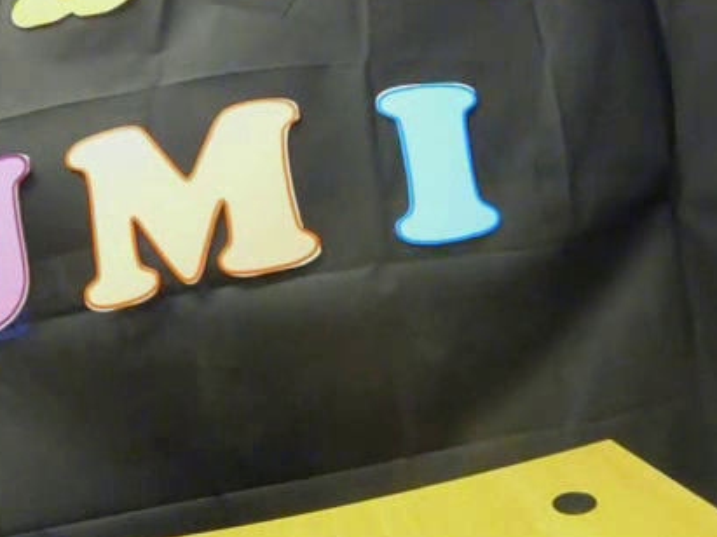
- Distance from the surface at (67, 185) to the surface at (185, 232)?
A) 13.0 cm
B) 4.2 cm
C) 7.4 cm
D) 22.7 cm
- D) 22.7 cm
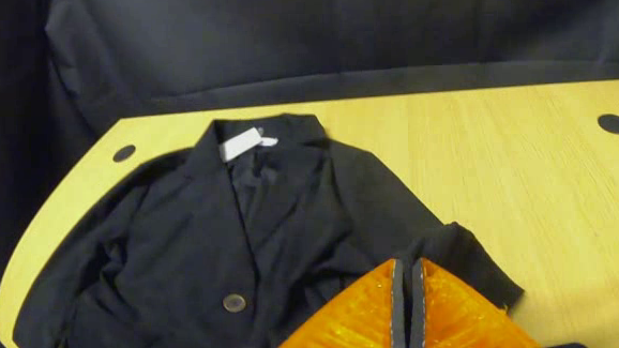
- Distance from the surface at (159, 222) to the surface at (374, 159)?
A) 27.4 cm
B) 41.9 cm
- A) 27.4 cm
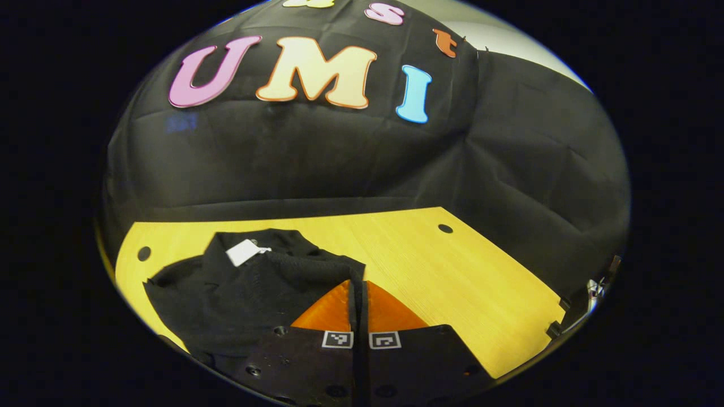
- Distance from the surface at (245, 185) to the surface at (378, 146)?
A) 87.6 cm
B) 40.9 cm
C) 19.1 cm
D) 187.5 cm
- B) 40.9 cm
